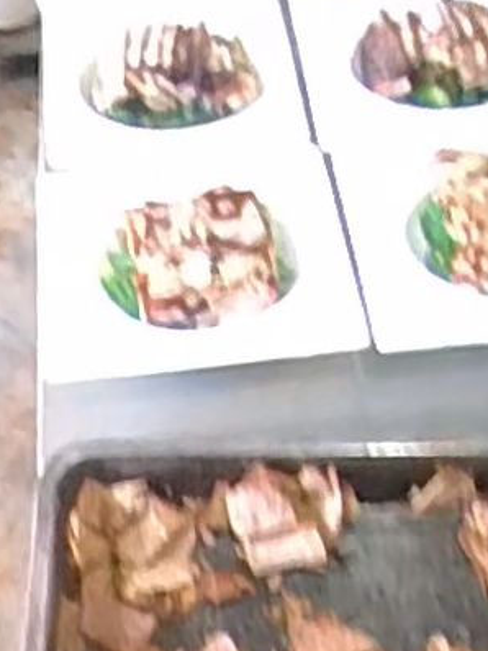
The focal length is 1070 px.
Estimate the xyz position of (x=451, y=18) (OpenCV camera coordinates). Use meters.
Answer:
(0.191, -0.283, 1.090)

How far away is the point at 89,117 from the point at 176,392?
328mm

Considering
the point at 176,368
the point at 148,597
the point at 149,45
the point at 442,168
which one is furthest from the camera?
the point at 149,45

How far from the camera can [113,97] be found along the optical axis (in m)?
1.012

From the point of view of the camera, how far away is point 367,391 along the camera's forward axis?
829 millimetres

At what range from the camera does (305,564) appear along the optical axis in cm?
69.4

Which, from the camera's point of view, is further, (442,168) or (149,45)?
(149,45)

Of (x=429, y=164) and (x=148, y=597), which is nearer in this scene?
(x=148, y=597)

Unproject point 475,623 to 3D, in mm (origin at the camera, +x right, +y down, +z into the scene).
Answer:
(149, 190, 681)

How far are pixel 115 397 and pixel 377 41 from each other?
49.7 cm

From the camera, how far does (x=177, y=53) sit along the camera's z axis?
3.416ft

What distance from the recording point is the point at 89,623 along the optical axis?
0.655 metres

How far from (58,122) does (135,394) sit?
1.050 feet

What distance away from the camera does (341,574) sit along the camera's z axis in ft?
2.306

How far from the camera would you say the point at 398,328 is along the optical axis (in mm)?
816

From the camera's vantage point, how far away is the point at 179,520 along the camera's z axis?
2.318 ft

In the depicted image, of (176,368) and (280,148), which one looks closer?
(176,368)

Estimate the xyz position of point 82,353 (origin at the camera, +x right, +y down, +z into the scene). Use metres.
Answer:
(-0.119, 0.020, 0.790)

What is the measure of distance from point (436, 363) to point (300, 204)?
20.0cm

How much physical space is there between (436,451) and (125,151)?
0.415m

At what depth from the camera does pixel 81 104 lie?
101.7 centimetres

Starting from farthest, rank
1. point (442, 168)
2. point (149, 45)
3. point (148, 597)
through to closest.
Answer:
point (149, 45), point (442, 168), point (148, 597)

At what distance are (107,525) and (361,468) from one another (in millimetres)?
173
